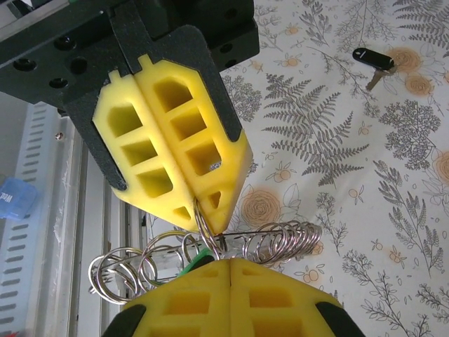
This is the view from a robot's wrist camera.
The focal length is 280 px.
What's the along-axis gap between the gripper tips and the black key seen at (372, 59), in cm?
Approximately 28 cm.
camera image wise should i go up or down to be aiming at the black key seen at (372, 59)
Up.
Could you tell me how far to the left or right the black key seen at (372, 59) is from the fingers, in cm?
Right by 18 cm.
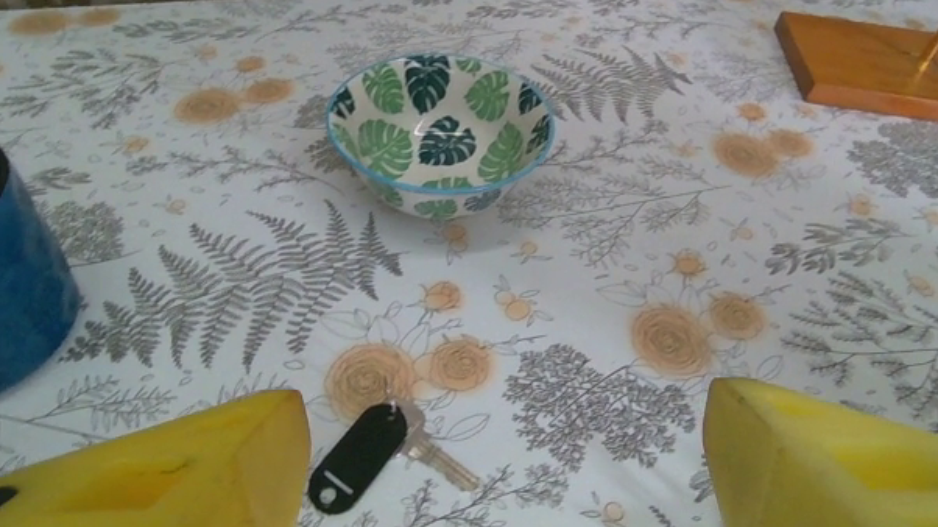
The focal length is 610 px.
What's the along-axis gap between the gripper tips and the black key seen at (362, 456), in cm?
Approximately 10 cm.
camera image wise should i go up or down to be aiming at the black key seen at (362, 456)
Down.
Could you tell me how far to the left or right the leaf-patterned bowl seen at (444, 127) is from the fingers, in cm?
Left by 3 cm.
